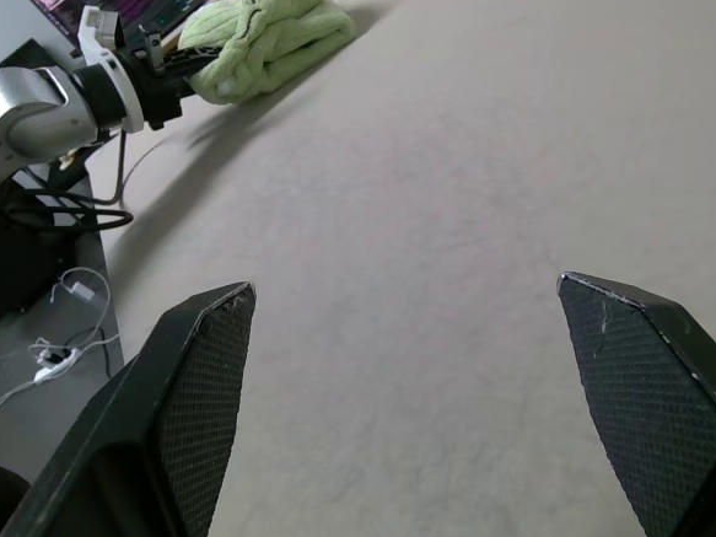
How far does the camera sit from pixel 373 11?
0.423 meters

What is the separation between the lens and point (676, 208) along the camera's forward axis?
16.0 centimetres

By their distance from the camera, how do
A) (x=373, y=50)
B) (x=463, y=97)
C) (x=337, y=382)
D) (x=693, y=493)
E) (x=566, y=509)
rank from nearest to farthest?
(x=693, y=493), (x=566, y=509), (x=337, y=382), (x=463, y=97), (x=373, y=50)

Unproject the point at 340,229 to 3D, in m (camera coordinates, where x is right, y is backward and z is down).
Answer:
(-0.009, -0.245, -0.020)

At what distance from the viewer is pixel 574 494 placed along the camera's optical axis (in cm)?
12.3

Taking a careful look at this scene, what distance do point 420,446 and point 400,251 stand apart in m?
0.086

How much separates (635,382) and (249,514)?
147 millimetres

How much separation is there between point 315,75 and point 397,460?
13.20 inches

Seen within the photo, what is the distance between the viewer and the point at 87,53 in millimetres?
380

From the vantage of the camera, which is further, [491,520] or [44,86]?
[44,86]

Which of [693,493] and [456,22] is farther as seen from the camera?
[456,22]

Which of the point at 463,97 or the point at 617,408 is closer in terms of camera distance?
the point at 617,408

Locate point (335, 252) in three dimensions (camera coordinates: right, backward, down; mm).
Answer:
(-10, -234, -8)

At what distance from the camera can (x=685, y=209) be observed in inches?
6.22

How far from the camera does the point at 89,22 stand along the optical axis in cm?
38.6

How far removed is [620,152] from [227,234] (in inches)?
8.76

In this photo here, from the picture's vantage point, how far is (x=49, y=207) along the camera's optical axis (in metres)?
0.394

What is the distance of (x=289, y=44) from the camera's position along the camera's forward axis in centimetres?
40.7

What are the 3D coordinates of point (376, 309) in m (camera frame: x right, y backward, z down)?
(0.008, -0.198, 0.017)

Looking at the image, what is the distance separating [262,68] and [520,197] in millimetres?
303

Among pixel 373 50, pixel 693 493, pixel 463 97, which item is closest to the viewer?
pixel 693 493

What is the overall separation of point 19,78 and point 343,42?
245 mm

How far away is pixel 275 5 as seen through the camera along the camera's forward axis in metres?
0.392
